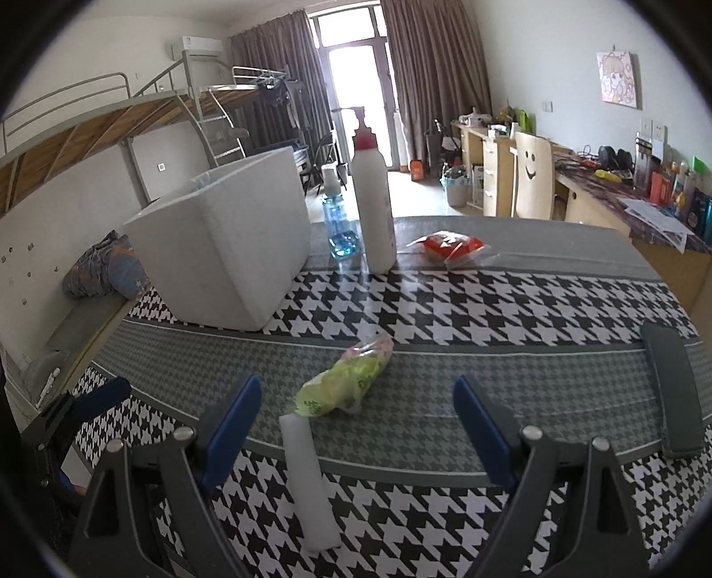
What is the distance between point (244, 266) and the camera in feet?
0.810

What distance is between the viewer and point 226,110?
8.418ft

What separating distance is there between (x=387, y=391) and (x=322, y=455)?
0.071 meters

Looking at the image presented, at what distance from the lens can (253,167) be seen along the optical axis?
0.239m

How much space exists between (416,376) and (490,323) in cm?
9.3

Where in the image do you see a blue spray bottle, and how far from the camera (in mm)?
[341,222], 344 mm

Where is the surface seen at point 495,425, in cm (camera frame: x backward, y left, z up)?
(-7.4, -4.5, -4.0)

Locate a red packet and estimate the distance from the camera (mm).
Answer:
[452,247], 307 mm

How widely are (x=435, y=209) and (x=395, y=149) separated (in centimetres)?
163.9

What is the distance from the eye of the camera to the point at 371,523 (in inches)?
5.04

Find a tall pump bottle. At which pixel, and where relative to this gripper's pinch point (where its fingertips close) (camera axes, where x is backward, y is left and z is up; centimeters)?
(374,209), offset (-14.9, -1.8, 13.6)

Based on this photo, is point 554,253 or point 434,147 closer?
point 554,253

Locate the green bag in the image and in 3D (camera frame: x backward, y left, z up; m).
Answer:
(345,385), at (-0.174, 0.007, -0.054)

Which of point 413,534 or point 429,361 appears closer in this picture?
point 413,534

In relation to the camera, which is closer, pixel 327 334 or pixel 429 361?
pixel 429 361

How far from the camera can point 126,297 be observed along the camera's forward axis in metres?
1.021

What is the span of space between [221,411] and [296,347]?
0.176 meters

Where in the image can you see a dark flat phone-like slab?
(674, 391)

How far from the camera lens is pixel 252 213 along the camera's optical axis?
250 mm

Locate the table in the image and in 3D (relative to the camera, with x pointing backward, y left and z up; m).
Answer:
(556, 289), at (-0.253, -0.232, 0.015)

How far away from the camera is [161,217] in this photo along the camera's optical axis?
0.661 feet

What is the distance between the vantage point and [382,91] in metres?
2.798

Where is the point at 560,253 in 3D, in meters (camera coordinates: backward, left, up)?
(-0.303, -0.289, 0.070)
